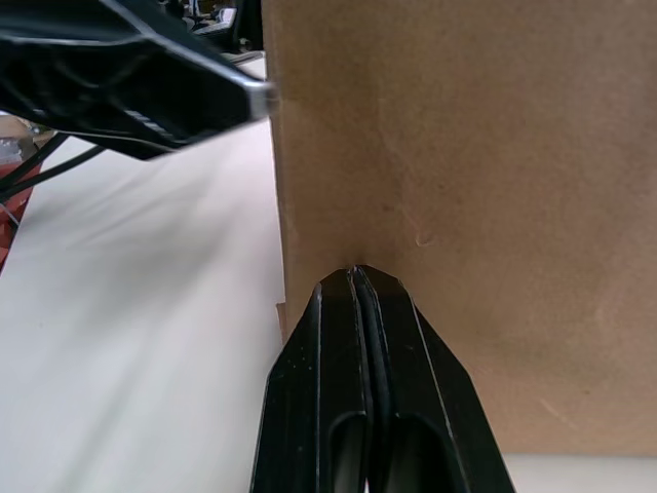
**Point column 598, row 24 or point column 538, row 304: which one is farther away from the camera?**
Point column 538, row 304.

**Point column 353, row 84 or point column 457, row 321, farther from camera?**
Point column 457, row 321.

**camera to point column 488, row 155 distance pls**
76 millimeters.

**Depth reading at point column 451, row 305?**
94 millimeters.

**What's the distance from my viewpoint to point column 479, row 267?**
87 millimeters.

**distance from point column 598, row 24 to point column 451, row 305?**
60 millimeters.

